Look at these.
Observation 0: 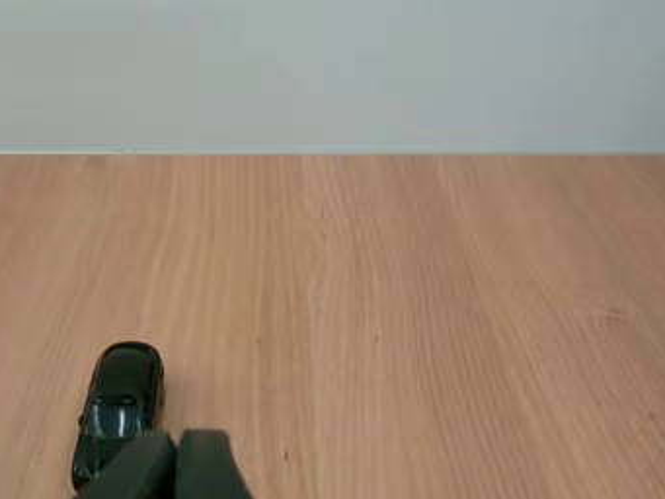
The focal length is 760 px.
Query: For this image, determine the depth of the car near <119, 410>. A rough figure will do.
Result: Around 0.27 m.
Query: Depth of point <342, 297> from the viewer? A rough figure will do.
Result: Point <342, 297> sits about 0.37 m away.
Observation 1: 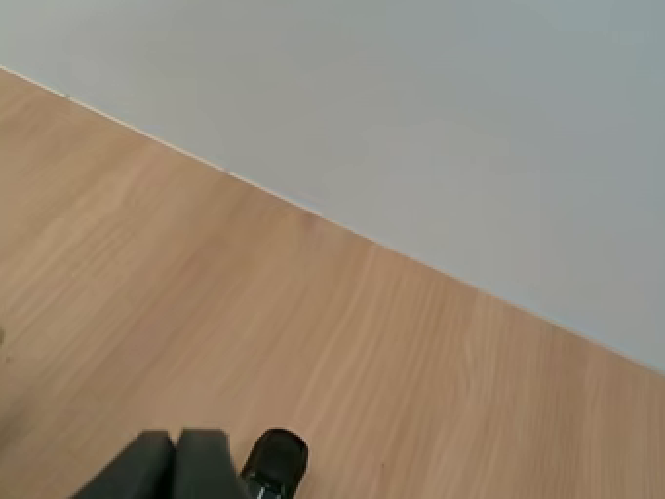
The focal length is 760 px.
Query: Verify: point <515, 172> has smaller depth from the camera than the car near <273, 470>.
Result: no
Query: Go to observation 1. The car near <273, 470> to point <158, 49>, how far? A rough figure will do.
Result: Just about 0.31 m.
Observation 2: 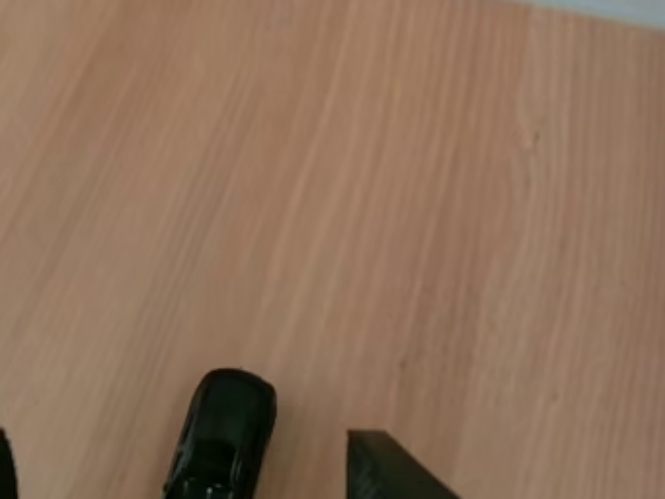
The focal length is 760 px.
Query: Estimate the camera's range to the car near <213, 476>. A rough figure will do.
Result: About 0.23 m.
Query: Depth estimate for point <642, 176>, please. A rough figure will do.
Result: Around 0.31 m.
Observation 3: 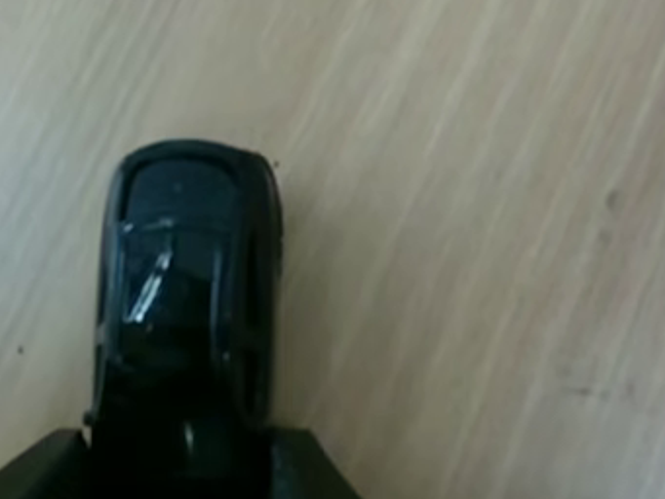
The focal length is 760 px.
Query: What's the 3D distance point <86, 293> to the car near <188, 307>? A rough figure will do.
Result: The distance is about 0.03 m.
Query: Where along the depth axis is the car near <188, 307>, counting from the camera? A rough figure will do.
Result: It's roughly 0.11 m from the lens.
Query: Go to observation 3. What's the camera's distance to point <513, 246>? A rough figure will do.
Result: 0.13 m.
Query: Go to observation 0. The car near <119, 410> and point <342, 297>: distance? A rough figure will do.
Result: That's roughly 0.13 m.
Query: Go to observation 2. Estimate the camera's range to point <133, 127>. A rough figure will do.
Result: Estimated at 0.31 m.
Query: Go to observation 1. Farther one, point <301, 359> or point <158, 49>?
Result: Point <158, 49> lies farther out.
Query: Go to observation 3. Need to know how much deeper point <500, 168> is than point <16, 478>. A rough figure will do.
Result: 0.04 m behind.
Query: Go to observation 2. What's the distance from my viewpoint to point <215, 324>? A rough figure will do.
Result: It's about 0.27 m away.
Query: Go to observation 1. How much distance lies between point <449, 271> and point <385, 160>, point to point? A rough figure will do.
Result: Around 0.10 m, point to point.
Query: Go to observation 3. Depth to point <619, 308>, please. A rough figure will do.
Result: Maybe 0.13 m.
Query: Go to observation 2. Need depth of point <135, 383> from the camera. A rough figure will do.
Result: Depth: 0.26 m.
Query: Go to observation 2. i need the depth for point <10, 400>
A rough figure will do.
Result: I'd estimate 0.25 m.
